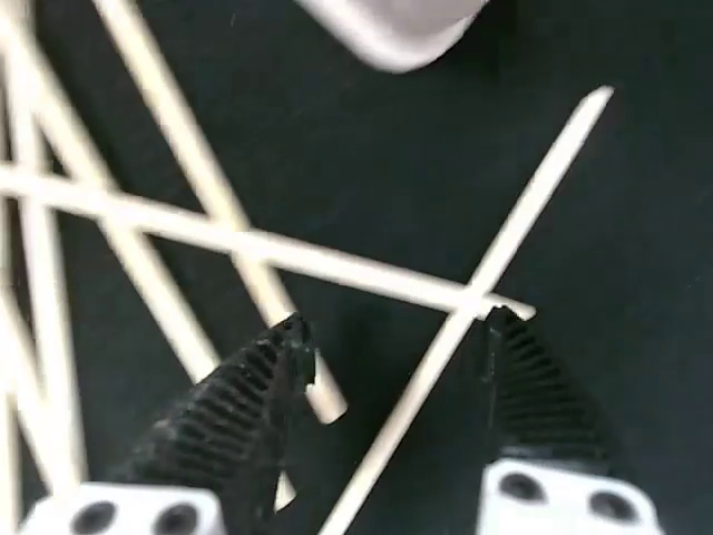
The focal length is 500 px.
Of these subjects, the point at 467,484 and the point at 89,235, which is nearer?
the point at 89,235

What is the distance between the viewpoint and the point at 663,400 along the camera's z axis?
0.585 ft

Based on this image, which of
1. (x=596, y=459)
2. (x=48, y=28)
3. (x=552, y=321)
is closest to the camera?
(x=596, y=459)

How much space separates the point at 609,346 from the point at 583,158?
0.209 feet

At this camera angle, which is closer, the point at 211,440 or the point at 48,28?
the point at 211,440

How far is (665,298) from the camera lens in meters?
0.172

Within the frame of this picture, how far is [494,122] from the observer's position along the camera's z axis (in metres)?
0.152

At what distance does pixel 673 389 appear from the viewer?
0.178m

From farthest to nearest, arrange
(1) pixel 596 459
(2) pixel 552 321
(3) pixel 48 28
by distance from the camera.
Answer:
1. (2) pixel 552 321
2. (3) pixel 48 28
3. (1) pixel 596 459

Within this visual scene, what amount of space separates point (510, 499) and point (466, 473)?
0.104 metres

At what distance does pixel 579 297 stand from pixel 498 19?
0.090 m

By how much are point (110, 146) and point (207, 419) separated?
0.083 metres

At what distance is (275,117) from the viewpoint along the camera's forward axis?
0.463 ft

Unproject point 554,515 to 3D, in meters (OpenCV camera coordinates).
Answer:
(0.028, 0.036, 0.071)

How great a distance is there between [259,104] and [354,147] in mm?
29

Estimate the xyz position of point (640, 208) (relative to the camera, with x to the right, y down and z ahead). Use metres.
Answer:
(0.094, -0.017, 0.165)

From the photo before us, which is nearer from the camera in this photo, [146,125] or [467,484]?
[146,125]

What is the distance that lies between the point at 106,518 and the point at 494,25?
15.0 cm

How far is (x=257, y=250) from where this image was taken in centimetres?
14.6

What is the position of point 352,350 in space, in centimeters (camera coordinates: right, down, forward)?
(0.1, 2.8, 15.6)

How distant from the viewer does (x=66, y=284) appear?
5.46 inches

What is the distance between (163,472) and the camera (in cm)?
8.0

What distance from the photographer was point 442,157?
151 mm
